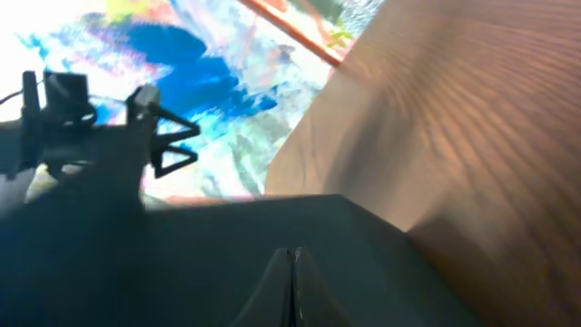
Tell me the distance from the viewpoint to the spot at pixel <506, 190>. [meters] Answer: roughly 0.22 m
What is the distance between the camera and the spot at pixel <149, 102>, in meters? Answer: roughly 0.44 m
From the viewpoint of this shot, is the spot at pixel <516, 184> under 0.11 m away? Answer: no
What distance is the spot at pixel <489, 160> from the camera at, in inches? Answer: roughly 10 in
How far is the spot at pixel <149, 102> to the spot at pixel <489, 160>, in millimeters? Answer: roughly 436 mm
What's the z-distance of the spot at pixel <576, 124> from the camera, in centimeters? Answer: roughly 20 cm
